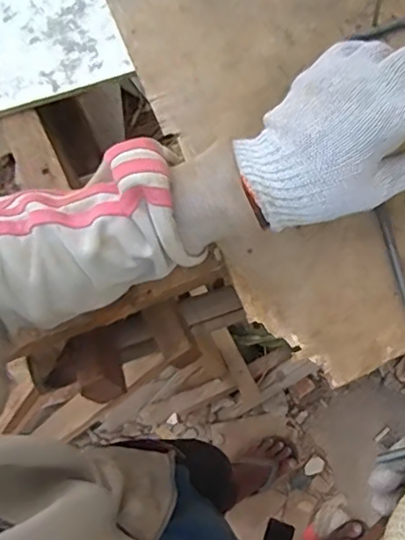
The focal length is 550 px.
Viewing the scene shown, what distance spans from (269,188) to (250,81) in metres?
0.170

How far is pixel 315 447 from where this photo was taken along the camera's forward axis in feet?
4.394

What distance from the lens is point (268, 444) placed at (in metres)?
1.335

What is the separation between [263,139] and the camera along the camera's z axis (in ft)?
1.190

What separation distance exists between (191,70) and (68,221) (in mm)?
194

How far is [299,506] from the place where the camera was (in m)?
1.318

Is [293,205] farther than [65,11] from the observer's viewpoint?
No

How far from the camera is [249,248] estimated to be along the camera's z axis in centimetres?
44.3

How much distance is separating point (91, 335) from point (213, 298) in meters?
0.181

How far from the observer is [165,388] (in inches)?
54.86

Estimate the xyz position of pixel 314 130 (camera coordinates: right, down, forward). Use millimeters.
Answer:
(72, -88, 338)

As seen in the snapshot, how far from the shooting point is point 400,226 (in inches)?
16.59

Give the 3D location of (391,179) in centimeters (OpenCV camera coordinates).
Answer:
(12.9, -6.1, 35.1)

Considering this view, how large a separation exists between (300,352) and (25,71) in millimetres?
342

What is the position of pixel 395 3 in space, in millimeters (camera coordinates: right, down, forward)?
(176, -241, 470)

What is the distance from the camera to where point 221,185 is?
0.349 m

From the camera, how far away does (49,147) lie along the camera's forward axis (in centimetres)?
51.5

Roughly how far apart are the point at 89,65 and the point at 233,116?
13.8 cm

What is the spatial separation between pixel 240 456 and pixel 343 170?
1.129m
